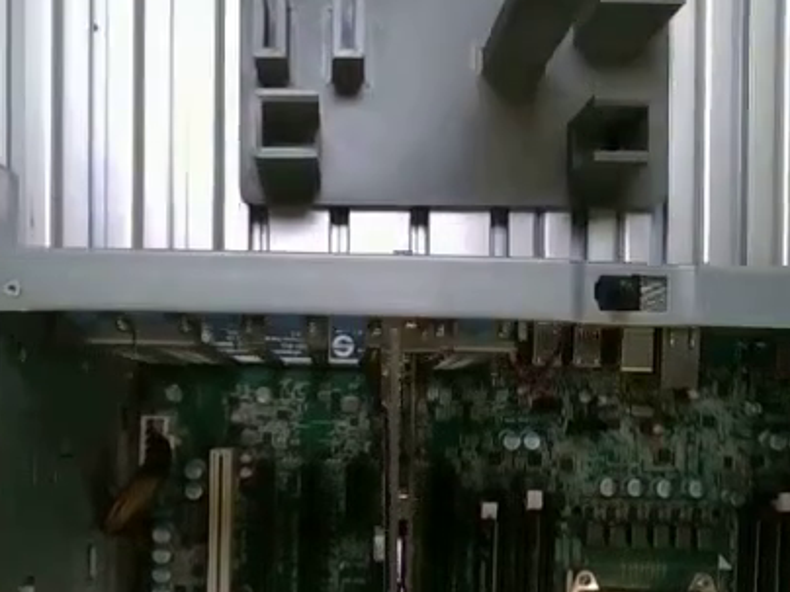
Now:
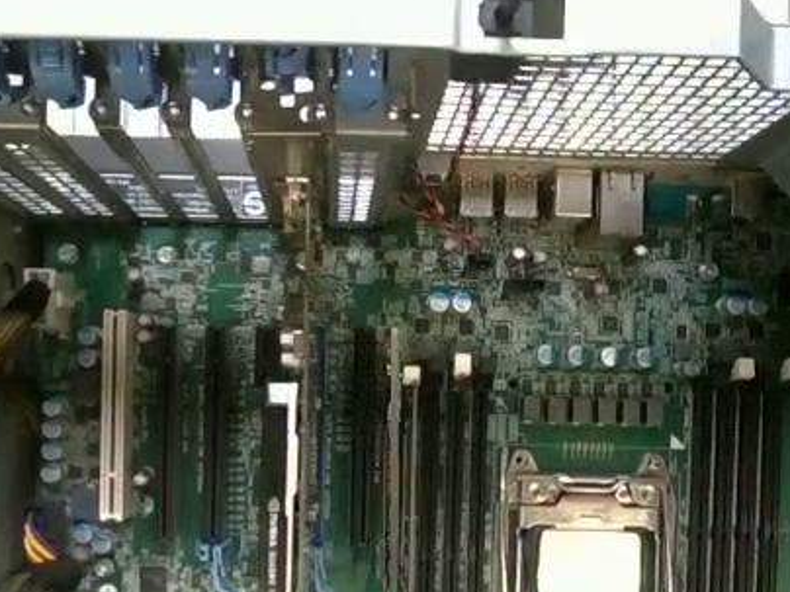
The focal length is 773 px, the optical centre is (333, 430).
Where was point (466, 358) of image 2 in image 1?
[537, 494]
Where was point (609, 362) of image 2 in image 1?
[663, 493]
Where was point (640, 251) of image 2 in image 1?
[693, 394]
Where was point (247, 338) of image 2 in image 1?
[337, 470]
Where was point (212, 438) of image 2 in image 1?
[306, 561]
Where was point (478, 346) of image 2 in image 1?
[545, 477]
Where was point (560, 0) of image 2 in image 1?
[663, 280]
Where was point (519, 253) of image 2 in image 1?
[584, 397]
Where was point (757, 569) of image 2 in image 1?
out of view
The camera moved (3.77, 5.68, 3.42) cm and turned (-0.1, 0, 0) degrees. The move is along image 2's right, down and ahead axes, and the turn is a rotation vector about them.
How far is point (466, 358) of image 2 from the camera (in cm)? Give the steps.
In image 1: (537, 494)
Lens distortion: small
Without the rotation = (537, 494) rotated by (0.1, 0, 0) degrees = (537, 493)
Shift in y = 493 − 358 = 135 px
Pixels from centre = 493 − 430 = 63 px
Depth = (focal length × move down − pixels from centre × move ahead) ÷ shift = (773 × 5.68 − 63 × 3.42) ÷ 135 = (4390.64 − 215.46) ÷ 135 = 4175.18 ÷ 135 = 30.9 cm
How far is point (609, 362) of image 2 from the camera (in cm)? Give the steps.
In image 1: (663, 493)
Lens distortion: small
Without the rotation = (663, 493) rotated by (0.1, 0, 0) degrees = (663, 492)
Shift in y = 492 − 362 = 130 px
Pixels from centre = 492 − 430 = 62 px
Depth = (focal length × move down − pixels from centre × move ahead) ÷ shift = (773 × 5.68 − 62 × 3.42) ÷ 130 = (4390.64 − 212.04) ÷ 130 = 4178.6 ÷ 130 = 32.1 cm
